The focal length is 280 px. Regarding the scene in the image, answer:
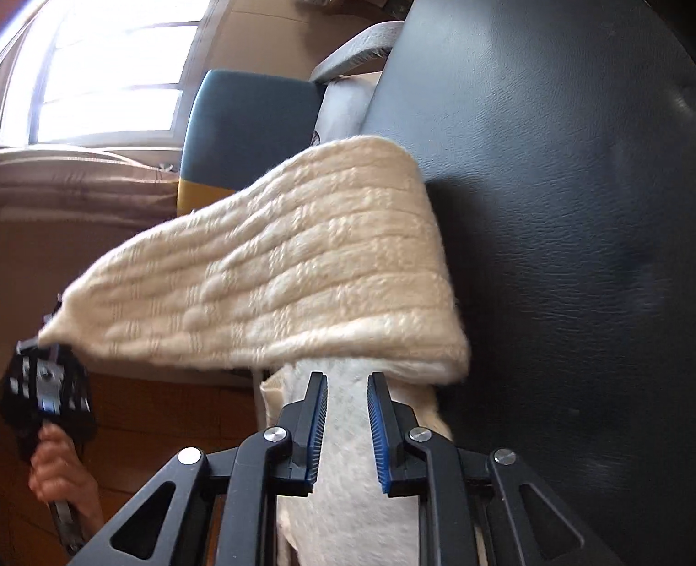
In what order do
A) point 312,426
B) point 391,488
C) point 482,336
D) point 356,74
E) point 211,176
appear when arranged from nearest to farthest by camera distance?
1. point 391,488
2. point 312,426
3. point 482,336
4. point 356,74
5. point 211,176

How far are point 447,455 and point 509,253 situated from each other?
7.6 cm

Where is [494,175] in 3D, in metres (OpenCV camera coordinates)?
(0.064, -0.048, 0.106)

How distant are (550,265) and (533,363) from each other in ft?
0.112

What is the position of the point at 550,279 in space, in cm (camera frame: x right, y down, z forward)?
(6.8, -0.3, 7.8)

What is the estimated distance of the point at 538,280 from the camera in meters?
0.083

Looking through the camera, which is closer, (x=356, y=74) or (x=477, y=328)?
(x=477, y=328)

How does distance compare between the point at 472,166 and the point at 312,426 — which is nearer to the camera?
the point at 312,426

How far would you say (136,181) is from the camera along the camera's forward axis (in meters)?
0.750

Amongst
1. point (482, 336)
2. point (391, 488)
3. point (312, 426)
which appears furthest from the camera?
point (482, 336)

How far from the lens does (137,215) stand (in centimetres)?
83.7

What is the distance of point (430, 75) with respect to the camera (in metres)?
0.154

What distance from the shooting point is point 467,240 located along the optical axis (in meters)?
0.121

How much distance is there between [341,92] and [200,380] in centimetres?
164.4

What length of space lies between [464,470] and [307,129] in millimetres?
833

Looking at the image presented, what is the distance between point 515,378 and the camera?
0.086m

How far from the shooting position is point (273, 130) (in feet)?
2.326

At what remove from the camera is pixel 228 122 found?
67.8cm

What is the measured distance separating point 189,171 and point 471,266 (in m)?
0.896

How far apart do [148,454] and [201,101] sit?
1577 mm

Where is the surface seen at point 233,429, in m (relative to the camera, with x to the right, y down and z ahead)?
(-0.646, 0.811, 1.346)

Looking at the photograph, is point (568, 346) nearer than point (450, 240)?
Yes

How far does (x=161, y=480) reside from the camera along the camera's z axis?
0.046m
